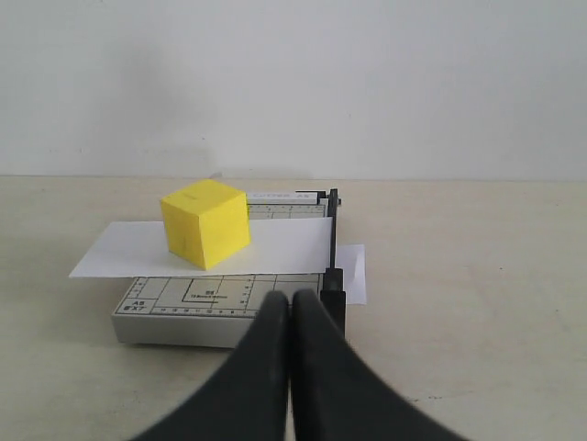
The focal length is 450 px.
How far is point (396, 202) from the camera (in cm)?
62.1
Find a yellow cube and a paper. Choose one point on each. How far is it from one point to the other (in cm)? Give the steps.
Yellow cube: pixel (204, 213), depth ~ 41.2 cm
Paper: pixel (286, 245), depth ~ 46.8 cm
Difference in the image plane ~ 8.2 cm
Depth difference = 46.8 - 41.2 = 5.6 cm
Distance = sqrt(difference in the image plane**2 + depth difference**2) = sqrt(8.2**2 + 5.6**2) = 9.9 cm
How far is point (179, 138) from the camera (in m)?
0.702
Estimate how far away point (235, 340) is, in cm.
38.3
